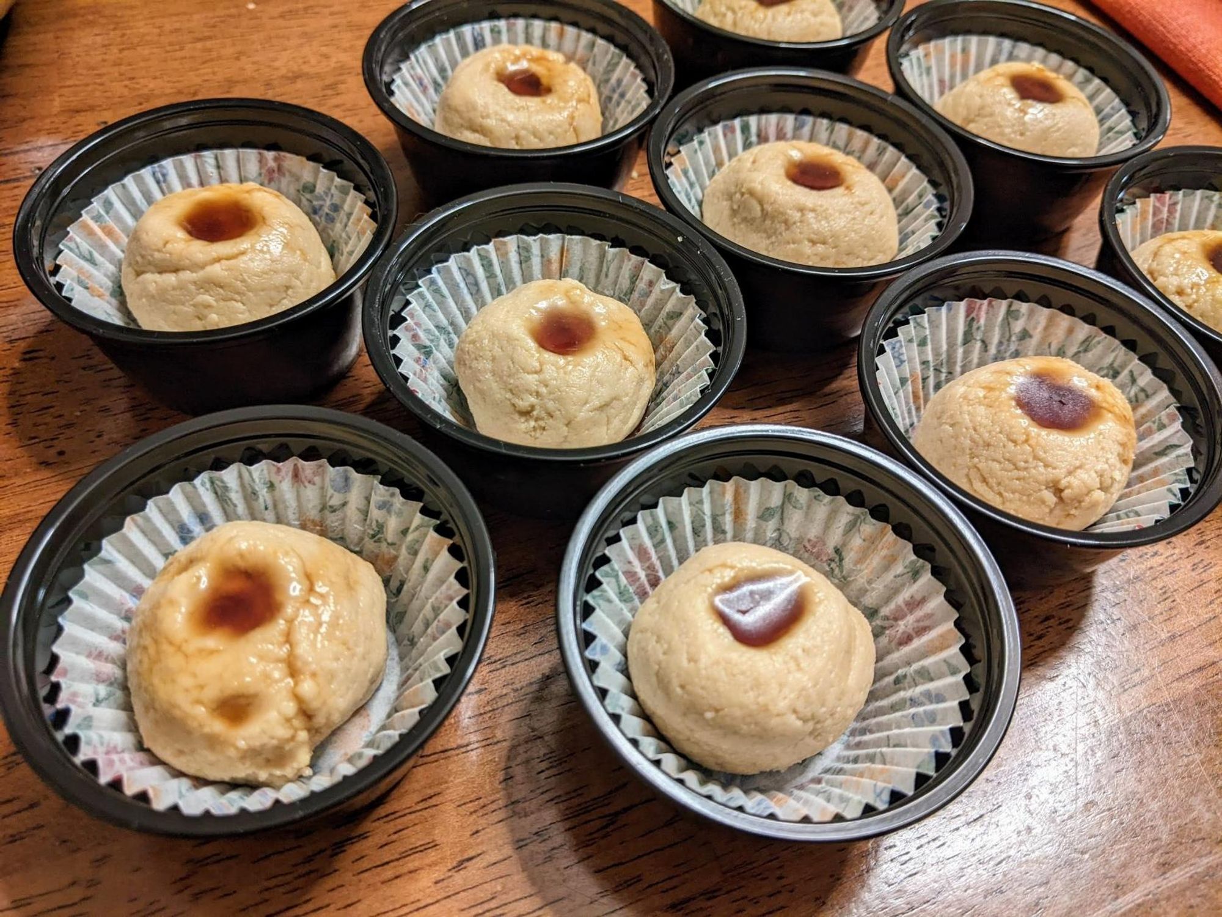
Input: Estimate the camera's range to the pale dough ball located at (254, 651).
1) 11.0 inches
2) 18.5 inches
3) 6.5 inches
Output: 3
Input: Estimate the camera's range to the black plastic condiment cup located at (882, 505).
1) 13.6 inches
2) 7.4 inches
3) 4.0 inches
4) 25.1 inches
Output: 2
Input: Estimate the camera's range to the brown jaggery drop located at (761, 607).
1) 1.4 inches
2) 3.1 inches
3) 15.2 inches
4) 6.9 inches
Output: 4
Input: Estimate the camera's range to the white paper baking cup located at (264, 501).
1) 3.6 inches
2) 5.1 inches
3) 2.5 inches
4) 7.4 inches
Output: 4
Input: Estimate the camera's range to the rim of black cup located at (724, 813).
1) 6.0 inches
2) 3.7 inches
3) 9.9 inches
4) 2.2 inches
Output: 1
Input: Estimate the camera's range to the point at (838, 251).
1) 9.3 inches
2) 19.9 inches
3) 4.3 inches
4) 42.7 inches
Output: 1
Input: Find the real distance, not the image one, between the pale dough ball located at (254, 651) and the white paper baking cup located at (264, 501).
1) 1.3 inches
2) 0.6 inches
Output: 1
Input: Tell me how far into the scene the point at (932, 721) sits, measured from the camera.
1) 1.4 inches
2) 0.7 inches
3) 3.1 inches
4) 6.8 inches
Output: 4
